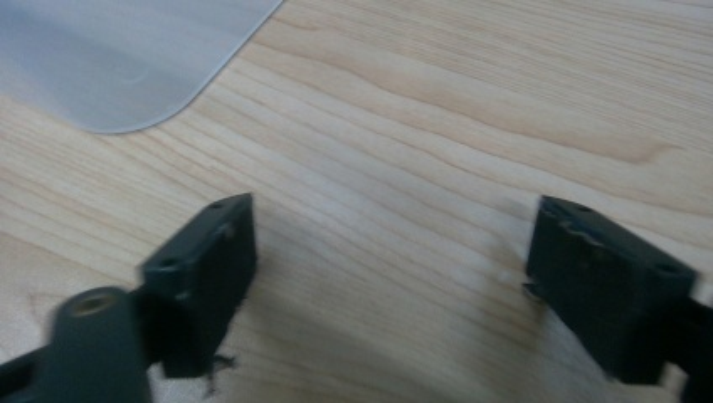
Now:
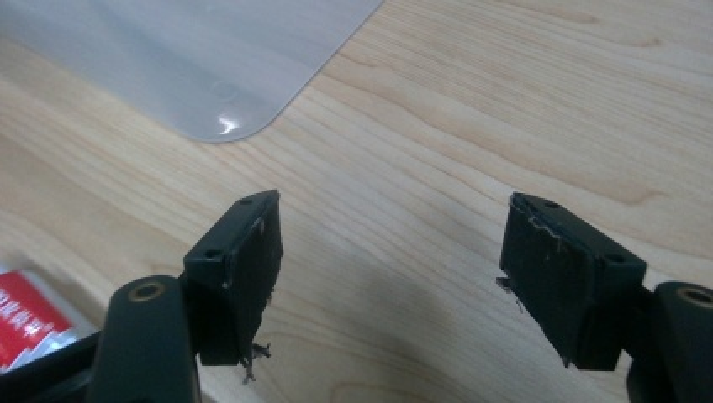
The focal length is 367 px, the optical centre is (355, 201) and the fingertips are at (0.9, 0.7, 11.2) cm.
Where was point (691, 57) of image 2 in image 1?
out of view
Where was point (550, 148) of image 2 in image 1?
[533, 105]
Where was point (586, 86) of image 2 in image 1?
[568, 31]
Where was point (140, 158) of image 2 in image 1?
[22, 161]
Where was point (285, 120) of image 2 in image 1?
[206, 99]
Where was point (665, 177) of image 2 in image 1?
[674, 126]
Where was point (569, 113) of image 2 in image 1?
[551, 62]
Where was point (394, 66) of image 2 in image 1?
[339, 27]
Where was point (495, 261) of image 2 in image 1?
[478, 249]
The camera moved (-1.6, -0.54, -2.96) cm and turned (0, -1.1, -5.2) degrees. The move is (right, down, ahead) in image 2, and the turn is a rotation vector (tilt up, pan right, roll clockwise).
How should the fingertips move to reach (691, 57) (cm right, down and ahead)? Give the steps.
Same point in image 1: out of view, so can't triangulate
Estimated depth ≈ 18.7 cm
Right of the camera ≈ 17.3 cm
Down from the camera ≈ -7.4 cm
Offset = (right, down, depth) - fingertips = (17.3, -7.4, 18.7) - (0.9, 0.7, 11.2) = (16.4, -8.1, 7.5) cm
Would the fingertips close on that exact spot? no
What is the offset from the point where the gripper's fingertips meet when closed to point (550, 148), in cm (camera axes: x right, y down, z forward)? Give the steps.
Same point in image 1: (533, 105)
Lens distortion: small
Corrected for the turn = (533, 105) rotated by (0, 1.1, 5.2) degrees = (550, 121)
Parallax in y = 121 - 148 = -27 px
Pixels from centre = 121 - 201 = -80 px
Depth = (focal length · move down - pixels from centre · move ahead) / parallax = (367 · (-0.54) - (-80) · (-2.96)) / (-27) = (-198.18 - 236.8) / (-27) = -434.98 / (-27) = 16.1 cm
Right of the camera = (x - centre x) · depth / focal length = (550 - 355) · 16.1 / 367 = 8.6 cm
Down from the camera = (y - centre y) · depth / focal length = (148 - 201) · 16.1 / 367 = -2.3 cm
Offset = (right, down, depth) - fingertips = (8.6, -2.3, 16.1) - (0.9, 0.7, 11.2) = (7.7, -3.0, 4.9) cm
Would the fingertips close on that exact spot? no
